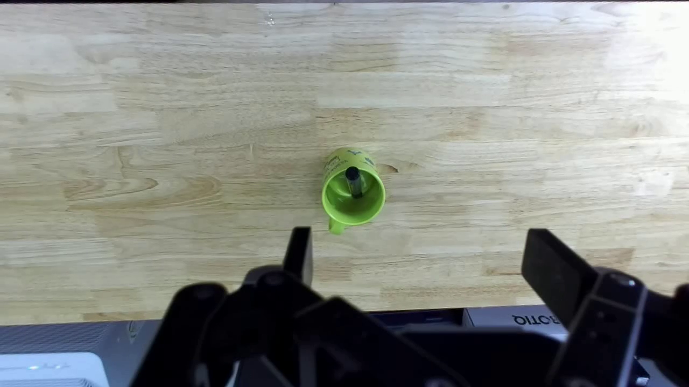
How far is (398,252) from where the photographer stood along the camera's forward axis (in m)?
0.68

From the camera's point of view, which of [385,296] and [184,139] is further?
[385,296]

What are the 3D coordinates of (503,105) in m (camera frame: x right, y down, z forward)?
(0.232, -0.134, 0.584)

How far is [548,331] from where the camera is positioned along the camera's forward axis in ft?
3.19

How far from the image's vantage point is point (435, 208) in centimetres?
65.0

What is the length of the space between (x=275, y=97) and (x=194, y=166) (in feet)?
0.54

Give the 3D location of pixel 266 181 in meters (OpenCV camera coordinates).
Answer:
(-0.125, -0.022, 0.614)

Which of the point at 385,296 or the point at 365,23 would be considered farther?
the point at 385,296

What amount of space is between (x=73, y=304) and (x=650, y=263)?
1.03 metres

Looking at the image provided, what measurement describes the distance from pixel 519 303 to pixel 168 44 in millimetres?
727

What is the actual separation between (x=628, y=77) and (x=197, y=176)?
0.66m

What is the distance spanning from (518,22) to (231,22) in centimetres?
38.4

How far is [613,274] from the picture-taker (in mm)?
117

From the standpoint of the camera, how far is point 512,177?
24.93 inches

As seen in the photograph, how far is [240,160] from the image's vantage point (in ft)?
1.96

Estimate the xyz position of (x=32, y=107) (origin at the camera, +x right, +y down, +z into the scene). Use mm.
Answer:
(-438, -123, 551)

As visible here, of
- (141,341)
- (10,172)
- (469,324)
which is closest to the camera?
(10,172)

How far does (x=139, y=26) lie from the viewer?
0.52 meters

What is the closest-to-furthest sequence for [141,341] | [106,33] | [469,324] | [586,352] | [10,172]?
1. [586,352]
2. [106,33]
3. [10,172]
4. [469,324]
5. [141,341]

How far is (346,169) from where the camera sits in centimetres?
50.0

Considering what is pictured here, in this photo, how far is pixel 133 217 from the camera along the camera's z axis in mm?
627

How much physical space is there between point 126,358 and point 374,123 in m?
1.03

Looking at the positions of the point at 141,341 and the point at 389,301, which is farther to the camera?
the point at 141,341
